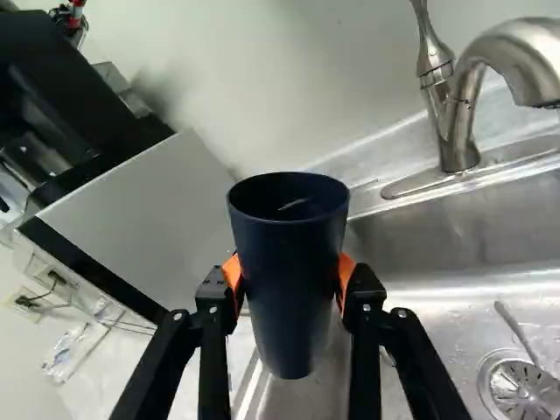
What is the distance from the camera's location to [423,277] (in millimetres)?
428

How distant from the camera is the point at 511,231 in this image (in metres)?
0.32

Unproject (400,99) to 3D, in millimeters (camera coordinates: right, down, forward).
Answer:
(216, -231, 400)

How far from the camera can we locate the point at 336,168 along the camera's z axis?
1.663 ft

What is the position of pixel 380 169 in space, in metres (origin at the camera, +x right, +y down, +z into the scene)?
(0.207, -0.111, 0.470)

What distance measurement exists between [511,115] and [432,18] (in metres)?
0.21

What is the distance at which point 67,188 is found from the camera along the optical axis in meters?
0.32

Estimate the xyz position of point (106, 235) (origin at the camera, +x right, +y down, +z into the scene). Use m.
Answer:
(-0.291, 0.027, 0.332)

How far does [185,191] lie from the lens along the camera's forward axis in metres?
0.46

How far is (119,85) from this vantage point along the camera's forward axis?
44.3cm

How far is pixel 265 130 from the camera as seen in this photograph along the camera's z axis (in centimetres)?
52.9

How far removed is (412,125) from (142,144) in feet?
1.81

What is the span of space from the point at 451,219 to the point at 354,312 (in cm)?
33.1

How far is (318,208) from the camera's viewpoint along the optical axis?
160 millimetres

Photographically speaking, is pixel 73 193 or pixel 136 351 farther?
pixel 136 351

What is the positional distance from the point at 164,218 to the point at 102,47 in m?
0.50

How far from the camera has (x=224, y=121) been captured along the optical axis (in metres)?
0.55

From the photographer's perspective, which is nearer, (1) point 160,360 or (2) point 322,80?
(1) point 160,360

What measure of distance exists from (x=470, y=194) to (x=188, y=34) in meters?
0.63

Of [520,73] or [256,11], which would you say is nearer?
[520,73]

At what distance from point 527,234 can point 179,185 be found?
0.63 metres

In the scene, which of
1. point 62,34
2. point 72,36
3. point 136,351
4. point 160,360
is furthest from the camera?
point 136,351

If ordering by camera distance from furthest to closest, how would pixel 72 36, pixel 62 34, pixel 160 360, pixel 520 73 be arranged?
pixel 72 36 > pixel 62 34 > pixel 520 73 > pixel 160 360
